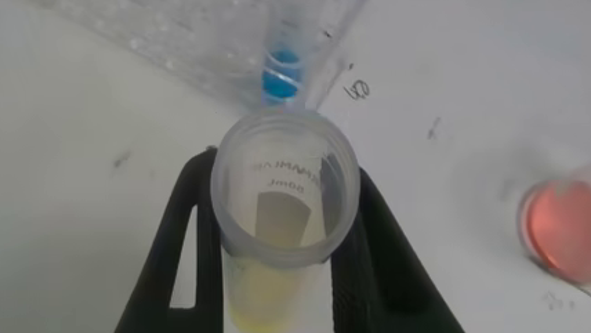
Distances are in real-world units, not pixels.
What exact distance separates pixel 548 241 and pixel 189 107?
0.27 metres

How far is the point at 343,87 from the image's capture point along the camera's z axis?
35.7 centimetres

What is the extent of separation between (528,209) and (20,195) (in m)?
0.36

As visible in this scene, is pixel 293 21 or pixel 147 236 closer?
pixel 293 21

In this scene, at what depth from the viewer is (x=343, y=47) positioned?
0.37m

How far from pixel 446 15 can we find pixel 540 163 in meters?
0.14

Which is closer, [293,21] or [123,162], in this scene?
[293,21]

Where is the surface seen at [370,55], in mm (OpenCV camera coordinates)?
(58, -87, 373)

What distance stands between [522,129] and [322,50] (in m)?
0.16

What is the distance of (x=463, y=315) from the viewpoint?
301 millimetres

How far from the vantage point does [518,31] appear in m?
0.40

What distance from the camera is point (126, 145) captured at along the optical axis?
317 millimetres

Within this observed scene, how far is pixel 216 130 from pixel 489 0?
0.858 ft

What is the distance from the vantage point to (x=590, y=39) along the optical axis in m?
0.41

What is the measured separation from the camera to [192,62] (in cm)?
34.7

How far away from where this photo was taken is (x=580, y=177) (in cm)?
35.3

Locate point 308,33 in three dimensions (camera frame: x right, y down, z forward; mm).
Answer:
(6, -75, 263)

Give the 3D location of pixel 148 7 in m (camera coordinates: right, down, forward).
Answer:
(-0.120, -0.129, 0.356)

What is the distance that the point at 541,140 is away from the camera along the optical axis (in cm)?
36.1

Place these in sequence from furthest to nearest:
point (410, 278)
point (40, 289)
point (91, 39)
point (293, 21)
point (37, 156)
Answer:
point (91, 39)
point (37, 156)
point (40, 289)
point (293, 21)
point (410, 278)

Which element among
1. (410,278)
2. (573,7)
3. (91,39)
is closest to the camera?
(410,278)

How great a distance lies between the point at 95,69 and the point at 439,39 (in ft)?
0.91

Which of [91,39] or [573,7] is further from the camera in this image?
[573,7]
